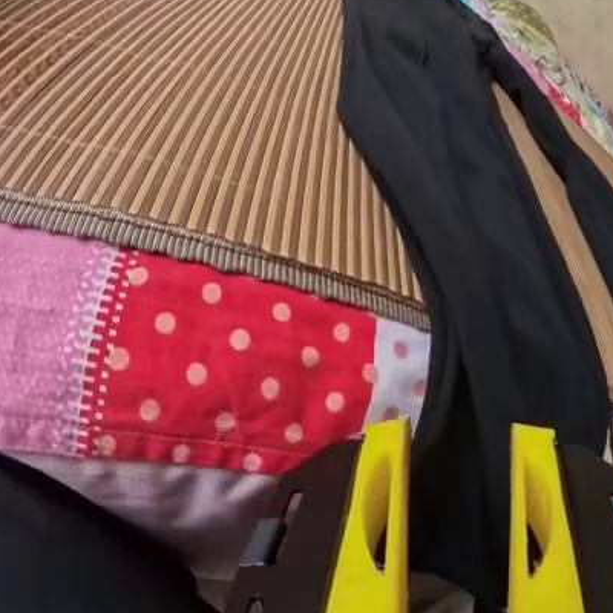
Given the spot at pixel <268, 86> and the spot at pixel <261, 207>, return the one farther from the camera.
The spot at pixel <268, 86>.
Which of the spot at pixel <264, 408> and the spot at pixel <227, 218> is at the greater distance from the camera?
The spot at pixel <227, 218>.
How far off is the spot at pixel <371, 337> from whoever took this picture?
About 23.4 cm.
Q: distance between the spot at pixel <268, 388> and the spot at pixel <97, 390>?
About 7.8 cm.
The spot at pixel <268, 388> — depth?
About 20.6 cm.
